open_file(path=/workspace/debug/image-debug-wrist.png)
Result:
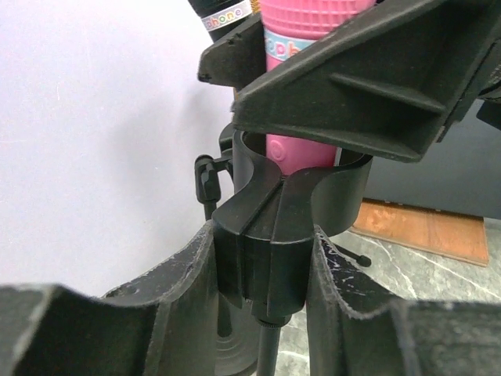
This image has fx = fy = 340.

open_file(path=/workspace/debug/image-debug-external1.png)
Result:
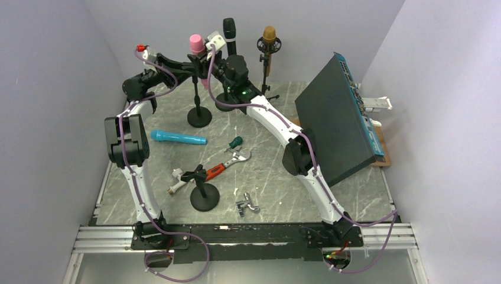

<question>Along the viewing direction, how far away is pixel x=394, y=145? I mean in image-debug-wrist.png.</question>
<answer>Seen from the camera, pixel x=394, y=145 lies at a depth of 13.3 cm.</answer>
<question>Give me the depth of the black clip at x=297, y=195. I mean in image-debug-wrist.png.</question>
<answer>Looking through the camera, the black clip at x=297, y=195 is about 13.1 cm away.</answer>
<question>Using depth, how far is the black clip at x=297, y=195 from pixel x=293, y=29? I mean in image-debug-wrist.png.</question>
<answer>In the real scene, the black clip at x=297, y=195 and pixel x=293, y=29 are separated by 6.0 cm, point to point.</answer>
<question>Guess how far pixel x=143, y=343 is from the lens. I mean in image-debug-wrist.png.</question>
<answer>Pixel x=143, y=343 has a depth from the camera of 5.5 cm.</answer>
